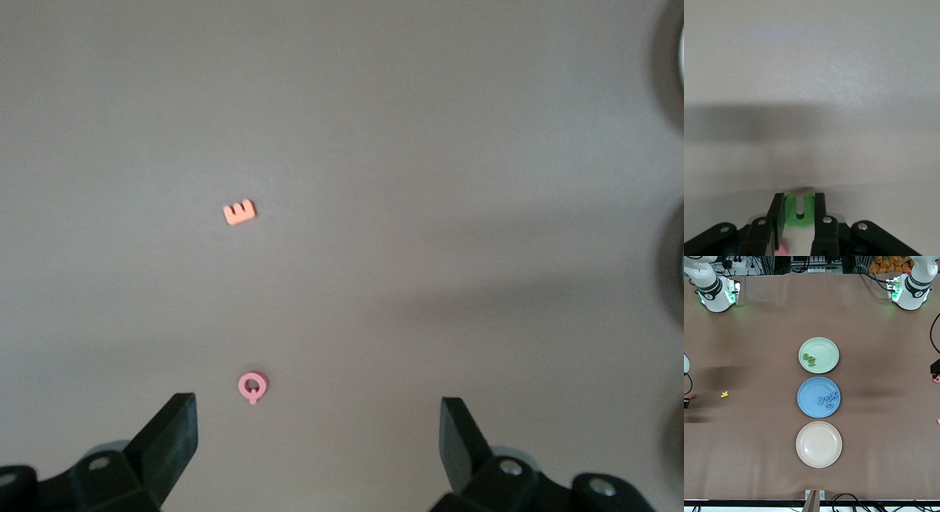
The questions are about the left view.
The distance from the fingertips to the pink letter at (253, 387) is 35 centimeters.
